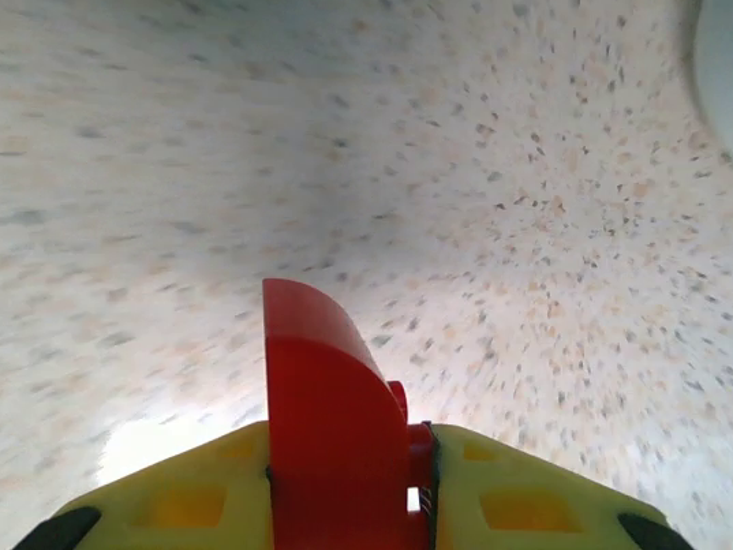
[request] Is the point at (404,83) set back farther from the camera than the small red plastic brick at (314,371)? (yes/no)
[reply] yes
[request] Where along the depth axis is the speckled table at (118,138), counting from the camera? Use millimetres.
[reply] 131 millimetres
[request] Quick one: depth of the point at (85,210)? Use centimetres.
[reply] 13.3 centimetres
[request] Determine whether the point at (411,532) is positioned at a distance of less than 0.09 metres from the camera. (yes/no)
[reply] yes
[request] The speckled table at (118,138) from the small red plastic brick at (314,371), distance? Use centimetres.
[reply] 9.4 centimetres
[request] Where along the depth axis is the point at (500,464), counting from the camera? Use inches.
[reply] 2.9 inches
